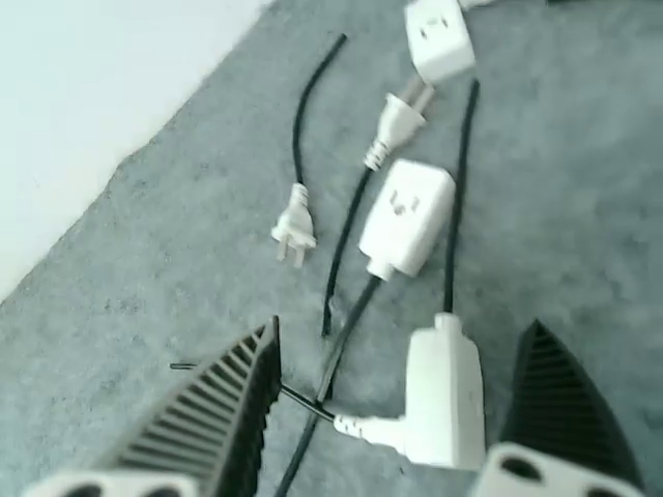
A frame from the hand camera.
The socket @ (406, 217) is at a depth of 218mm.
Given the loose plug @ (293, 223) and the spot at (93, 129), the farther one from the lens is the spot at (93, 129).
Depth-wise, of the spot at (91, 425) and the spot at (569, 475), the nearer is the spot at (569, 475).
